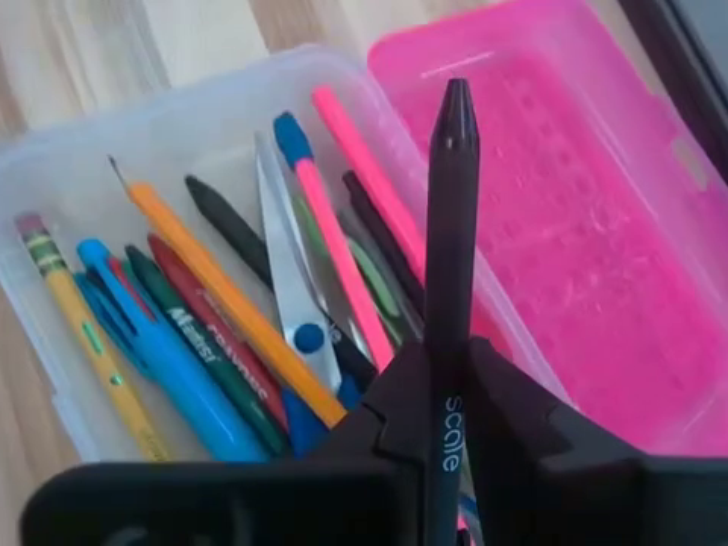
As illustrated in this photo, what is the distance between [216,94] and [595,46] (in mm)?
186

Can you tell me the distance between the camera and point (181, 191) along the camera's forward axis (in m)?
0.182

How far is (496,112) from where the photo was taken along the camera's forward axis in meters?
0.239

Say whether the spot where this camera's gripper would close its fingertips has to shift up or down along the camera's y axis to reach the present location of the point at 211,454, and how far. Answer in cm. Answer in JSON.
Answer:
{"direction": "down", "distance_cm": 3.7}

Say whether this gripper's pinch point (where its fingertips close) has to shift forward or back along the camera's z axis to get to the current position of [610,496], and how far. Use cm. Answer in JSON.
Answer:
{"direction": "back", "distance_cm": 6.7}

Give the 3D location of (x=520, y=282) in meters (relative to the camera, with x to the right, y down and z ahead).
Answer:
(0.070, 0.004, 0.215)

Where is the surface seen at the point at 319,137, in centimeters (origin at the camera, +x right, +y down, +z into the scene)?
(-1.8, -5.4, 19.7)

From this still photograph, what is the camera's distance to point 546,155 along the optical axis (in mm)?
239

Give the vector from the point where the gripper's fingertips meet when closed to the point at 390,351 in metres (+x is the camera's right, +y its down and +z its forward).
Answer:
(-0.008, 0.007, 0.057)

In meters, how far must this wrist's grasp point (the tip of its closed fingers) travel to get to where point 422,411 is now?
0.038

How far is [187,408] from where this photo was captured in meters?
0.157

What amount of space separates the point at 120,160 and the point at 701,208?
0.823 ft

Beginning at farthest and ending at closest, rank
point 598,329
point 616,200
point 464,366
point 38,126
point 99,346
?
1. point 616,200
2. point 598,329
3. point 38,126
4. point 99,346
5. point 464,366

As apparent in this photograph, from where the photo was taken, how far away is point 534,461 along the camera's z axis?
0.187 ft

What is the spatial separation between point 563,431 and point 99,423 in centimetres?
15.2

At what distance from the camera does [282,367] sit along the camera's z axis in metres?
0.156

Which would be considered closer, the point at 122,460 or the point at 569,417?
the point at 569,417

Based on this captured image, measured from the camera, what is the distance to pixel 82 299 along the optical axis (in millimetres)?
159

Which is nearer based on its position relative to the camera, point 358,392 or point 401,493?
point 401,493

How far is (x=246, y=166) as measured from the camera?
0.190m

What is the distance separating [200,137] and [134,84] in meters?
0.048

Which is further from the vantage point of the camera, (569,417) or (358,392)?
(358,392)

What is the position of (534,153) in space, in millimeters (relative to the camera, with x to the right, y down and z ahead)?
(84, -59, 238)

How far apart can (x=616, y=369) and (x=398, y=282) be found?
0.363 feet

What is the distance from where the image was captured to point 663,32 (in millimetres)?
277

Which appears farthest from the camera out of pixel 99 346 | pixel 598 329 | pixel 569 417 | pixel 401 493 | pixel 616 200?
pixel 616 200

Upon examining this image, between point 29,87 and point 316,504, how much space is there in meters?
0.214
